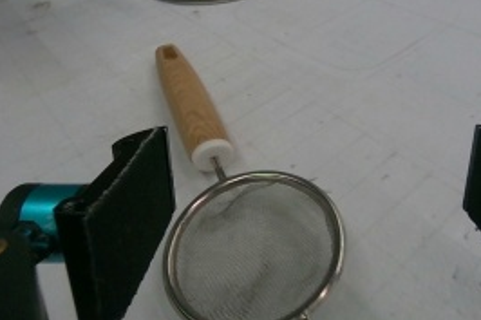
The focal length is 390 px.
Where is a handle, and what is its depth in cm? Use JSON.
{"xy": [194, 111], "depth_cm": 20.1}
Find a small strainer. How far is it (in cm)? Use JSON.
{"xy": [255, 246], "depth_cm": 16.6}
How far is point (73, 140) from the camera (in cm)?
22.3
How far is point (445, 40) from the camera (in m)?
0.273
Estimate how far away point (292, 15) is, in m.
0.316
